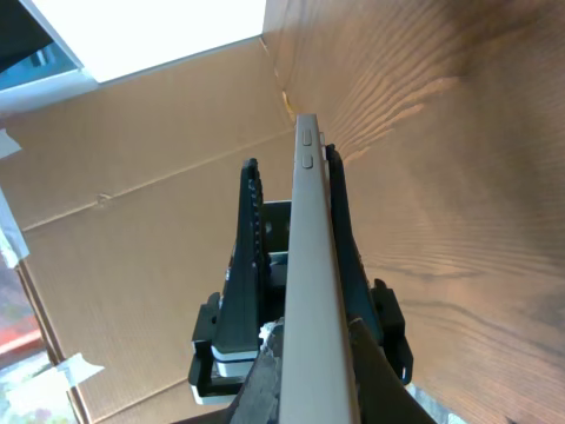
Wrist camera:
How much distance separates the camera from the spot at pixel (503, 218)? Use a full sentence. Measured from the camera, the spot at pixel (503, 218) is 12.6in away.
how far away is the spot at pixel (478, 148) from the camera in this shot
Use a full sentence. The camera's distance to the spot at pixel (478, 148) comes out to 12.5in.
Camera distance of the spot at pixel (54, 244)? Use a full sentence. The spot at pixel (54, 244) is at a depth of 26.4in.
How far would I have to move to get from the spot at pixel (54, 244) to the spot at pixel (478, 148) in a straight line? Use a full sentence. The straight-line distance between the spot at pixel (54, 244) and the spot at pixel (478, 148) is 26.2in.
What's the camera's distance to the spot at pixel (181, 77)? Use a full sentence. From the lens, the spot at pixel (181, 77) is about 29.8in away.
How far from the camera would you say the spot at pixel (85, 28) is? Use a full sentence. The depth of the spot at pixel (85, 28) is 24.8in.
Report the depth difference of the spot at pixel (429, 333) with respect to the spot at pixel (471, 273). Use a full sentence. Along the optical axis, the spot at pixel (429, 333) is offset behind the spot at pixel (471, 273) by 6.6in.
